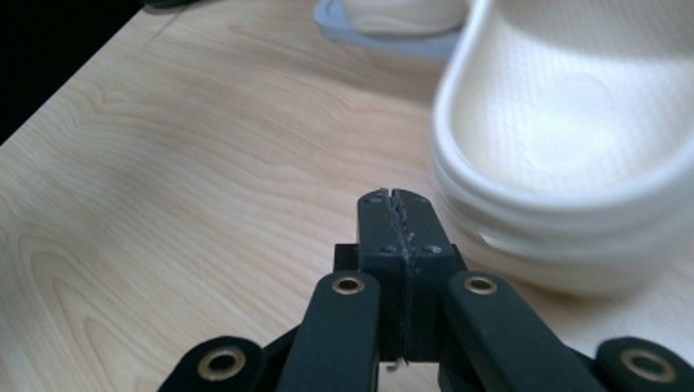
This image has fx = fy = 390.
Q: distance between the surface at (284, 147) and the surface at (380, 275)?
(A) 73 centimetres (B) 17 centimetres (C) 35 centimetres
(B)
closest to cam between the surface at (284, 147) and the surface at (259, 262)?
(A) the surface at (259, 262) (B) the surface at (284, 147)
(A)
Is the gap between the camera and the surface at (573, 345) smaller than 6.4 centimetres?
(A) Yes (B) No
(B)
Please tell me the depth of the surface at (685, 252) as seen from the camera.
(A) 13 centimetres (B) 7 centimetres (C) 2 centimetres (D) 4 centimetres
(A)
